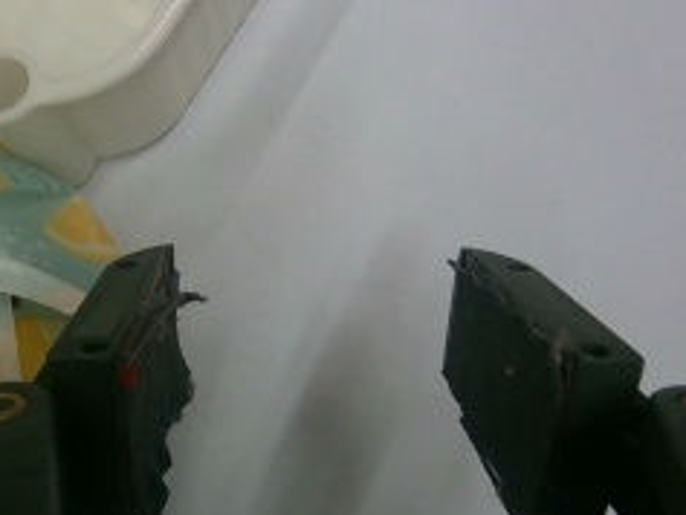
Q1. Ranking the surface at x=548, y=386 and the surface at x=516, y=163 by distance from the camera, which comes out farther?
[A] the surface at x=516, y=163
[B] the surface at x=548, y=386
A1. [A]

Q2. What's the distance from my viewpoint to the surface at x=151, y=146?
[A] 15.3 cm
[B] 6.6 cm
[C] 23.4 cm
[D] 10.1 cm
A2. [A]

Q3. in the picture how much farther away the surface at x=617, y=209 is than the surface at x=548, y=487
[A] 5.0 cm
[B] 7.8 cm
A3. [B]

Q4. Distance between the surface at x=406, y=267 and the surface at x=548, y=386 please
[A] 7.4 cm
[B] 30.0 cm
[C] 14.9 cm
A4. [A]

Q5. How far off is the surface at x=151, y=146 from the surface at x=261, y=296?
[A] 3.2 cm
[B] 2.2 cm
[C] 7.0 cm
[D] 4.8 cm
A5. [D]

Q6. Find the distance between the surface at x=548, y=487 and the surface at x=617, y=209.
[A] 5.4 cm
[B] 9.5 cm
A6. [B]

Q7. How far is the surface at x=261, y=296 from me, looking through this camera?
[A] 7.7 cm
[B] 14.5 cm
A7. [B]

